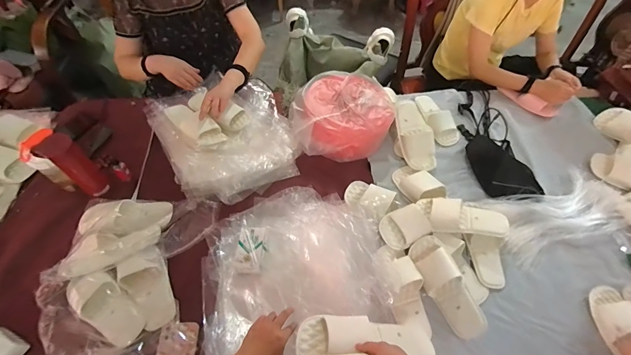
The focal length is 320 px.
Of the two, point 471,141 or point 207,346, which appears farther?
point 471,141

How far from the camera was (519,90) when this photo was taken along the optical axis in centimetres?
112.0

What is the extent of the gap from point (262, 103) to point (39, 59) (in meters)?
1.062

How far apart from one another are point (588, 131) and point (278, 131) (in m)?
1.010

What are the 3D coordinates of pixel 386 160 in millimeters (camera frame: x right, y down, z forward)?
(223, -52, 995)

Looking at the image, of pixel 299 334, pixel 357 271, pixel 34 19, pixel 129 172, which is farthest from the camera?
pixel 34 19

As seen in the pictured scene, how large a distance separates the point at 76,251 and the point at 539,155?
50.12 inches

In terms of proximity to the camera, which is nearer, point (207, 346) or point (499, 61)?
point (207, 346)

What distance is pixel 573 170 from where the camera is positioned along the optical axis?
95.3 centimetres

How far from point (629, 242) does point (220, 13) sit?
137.8 cm

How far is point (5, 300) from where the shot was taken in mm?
707

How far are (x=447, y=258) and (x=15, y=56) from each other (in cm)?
182.3

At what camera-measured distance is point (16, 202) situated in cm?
82.0

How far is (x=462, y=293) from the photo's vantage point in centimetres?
72.6

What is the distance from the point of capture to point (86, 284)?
0.701m

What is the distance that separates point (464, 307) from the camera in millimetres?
718

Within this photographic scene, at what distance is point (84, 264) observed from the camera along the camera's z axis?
0.708 m

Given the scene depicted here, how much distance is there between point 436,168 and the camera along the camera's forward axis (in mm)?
963

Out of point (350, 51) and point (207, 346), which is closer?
point (207, 346)

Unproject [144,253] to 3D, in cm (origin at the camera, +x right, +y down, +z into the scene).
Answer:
(-39.5, 17.6, 73.4)

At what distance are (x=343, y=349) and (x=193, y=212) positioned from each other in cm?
48.4

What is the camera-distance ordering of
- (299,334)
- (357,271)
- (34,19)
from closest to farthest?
(299,334), (357,271), (34,19)

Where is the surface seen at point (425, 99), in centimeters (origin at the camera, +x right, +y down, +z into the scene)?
(38.7, -27.5, 112.6)
